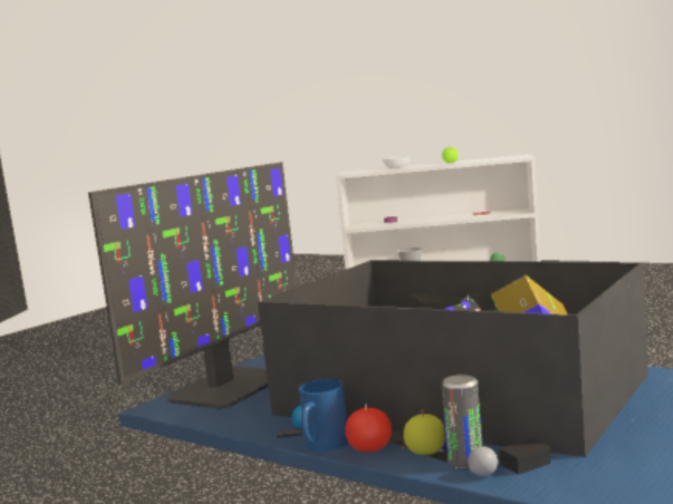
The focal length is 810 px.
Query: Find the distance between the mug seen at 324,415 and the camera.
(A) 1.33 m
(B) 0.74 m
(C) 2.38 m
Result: A
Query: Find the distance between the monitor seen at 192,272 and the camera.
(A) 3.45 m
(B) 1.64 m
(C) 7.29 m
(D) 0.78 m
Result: B
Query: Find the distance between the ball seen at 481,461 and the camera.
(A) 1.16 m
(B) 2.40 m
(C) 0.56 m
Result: A
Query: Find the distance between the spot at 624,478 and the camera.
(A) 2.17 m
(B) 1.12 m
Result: B
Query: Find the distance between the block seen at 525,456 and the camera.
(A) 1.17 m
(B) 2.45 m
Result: A
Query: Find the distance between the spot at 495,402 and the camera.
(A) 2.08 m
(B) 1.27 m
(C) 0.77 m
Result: B
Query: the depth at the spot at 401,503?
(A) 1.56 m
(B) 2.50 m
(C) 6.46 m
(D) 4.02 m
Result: B
